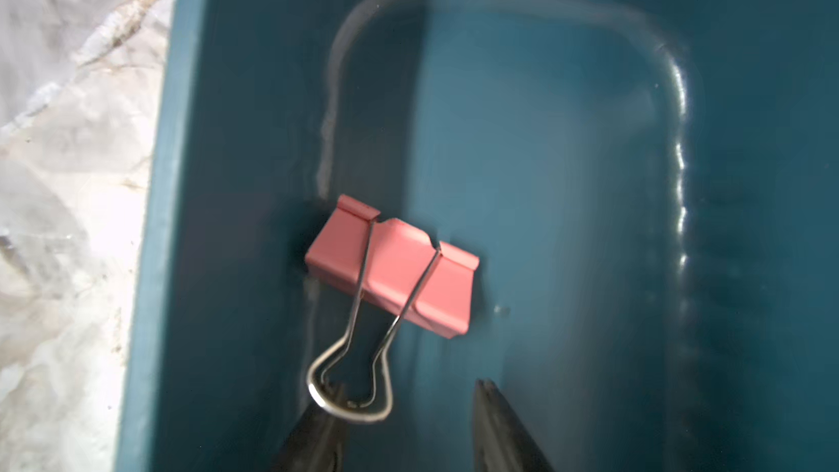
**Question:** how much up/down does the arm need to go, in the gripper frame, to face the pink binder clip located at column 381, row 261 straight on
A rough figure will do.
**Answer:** 28 mm up.

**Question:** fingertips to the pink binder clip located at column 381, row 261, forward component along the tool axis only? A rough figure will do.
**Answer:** 21 mm.

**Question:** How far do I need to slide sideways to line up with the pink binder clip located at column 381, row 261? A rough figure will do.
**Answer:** 9 mm to the left.

